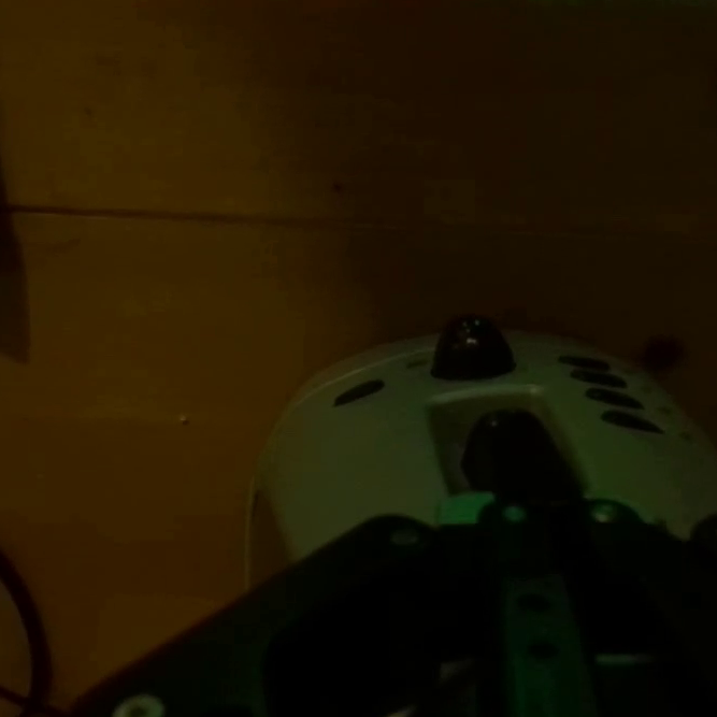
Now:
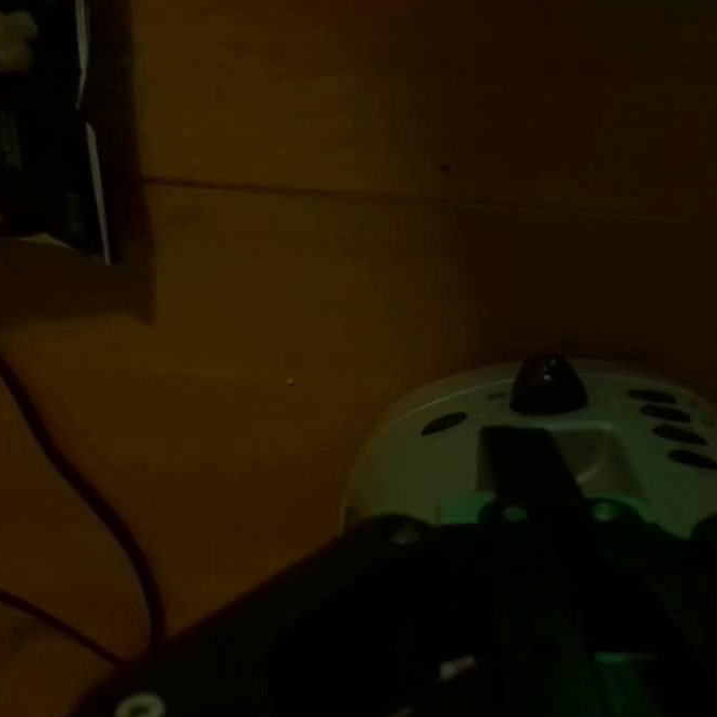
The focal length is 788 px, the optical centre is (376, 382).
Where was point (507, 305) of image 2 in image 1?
[411, 330]
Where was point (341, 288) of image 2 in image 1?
[233, 318]
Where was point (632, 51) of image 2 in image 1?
[523, 61]
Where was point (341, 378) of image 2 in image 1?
[238, 414]
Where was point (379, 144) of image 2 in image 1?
[265, 163]
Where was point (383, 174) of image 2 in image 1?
[270, 195]
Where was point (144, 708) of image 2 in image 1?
on the gripper
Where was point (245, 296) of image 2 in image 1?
[129, 329]
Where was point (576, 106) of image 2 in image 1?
[469, 120]
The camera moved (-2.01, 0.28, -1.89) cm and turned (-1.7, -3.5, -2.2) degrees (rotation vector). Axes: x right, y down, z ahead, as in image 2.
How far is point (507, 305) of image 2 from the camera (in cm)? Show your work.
Same point in image 1: (411, 330)
Lens distortion: small
Corrected for the turn = (411, 330) rotated by (1.7, 3.5, 2.2) degrees = (462, 308)
Disparity in x = 462 - 507 = -45 px
Pixels from centre = 462 - 376 = 86 px
Depth = (focal length × move right - pixels from centre × move ahead) / disparity = (788 × (-2.01) - 86 × (-1.89)) / (-45) = (-1583.88 - (-162.54)) / (-45) = -1421.34 / (-45) = 31.6 cm
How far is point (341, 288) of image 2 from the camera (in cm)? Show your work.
Same point in image 1: (233, 318)
Lens distortion: small
Corrected for the turn = (233, 318) rotated by (1.7, 3.5, 2.2) degrees = (285, 291)
Disparity in x = 285 - 341 = -56 px
Pixels from centre = 285 - 376 = -91 px
Depth = (focal length × move right - pixels from centre × move ahead) / disparity = (788 × (-2.01) - (-91) × (-1.89)) / (-56) = (-1583.88 - 171.99) / (-56) = -1755.87 / (-56) = 31.4 cm
